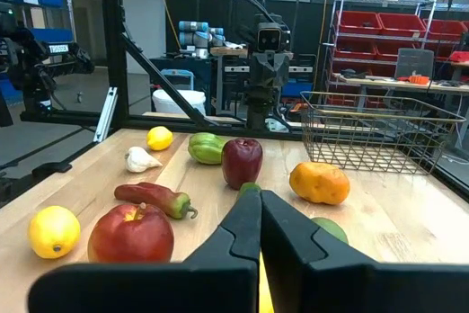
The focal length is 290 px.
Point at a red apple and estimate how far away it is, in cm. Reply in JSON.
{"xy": [133, 235], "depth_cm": 25.0}
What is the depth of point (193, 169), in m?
0.56
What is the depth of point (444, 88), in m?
2.91
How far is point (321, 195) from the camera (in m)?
0.45
